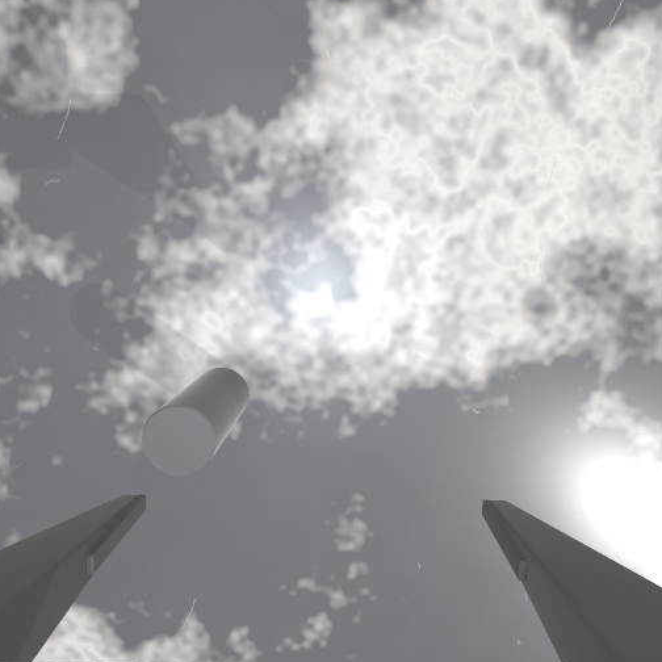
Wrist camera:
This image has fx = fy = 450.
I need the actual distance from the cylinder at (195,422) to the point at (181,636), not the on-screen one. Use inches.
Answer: 5.5 in.
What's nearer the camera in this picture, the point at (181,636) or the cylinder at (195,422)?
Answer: The cylinder at (195,422).
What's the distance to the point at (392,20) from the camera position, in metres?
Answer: 0.177 m.
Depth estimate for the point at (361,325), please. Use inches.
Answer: 7.7 in.
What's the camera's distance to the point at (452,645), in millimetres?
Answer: 217 mm.
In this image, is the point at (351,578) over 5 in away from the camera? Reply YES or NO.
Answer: YES.
